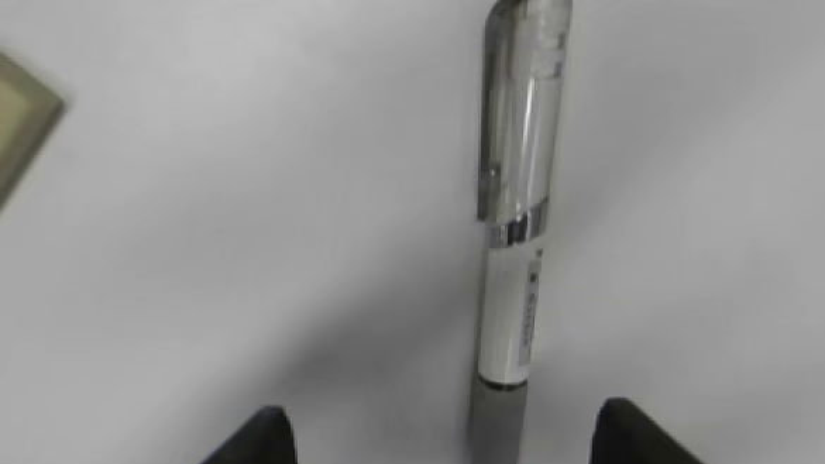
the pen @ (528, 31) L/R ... right
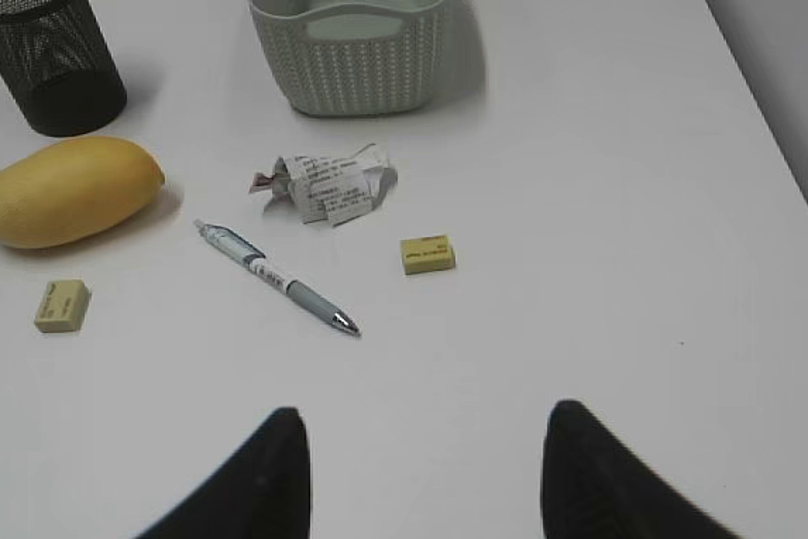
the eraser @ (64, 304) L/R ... left
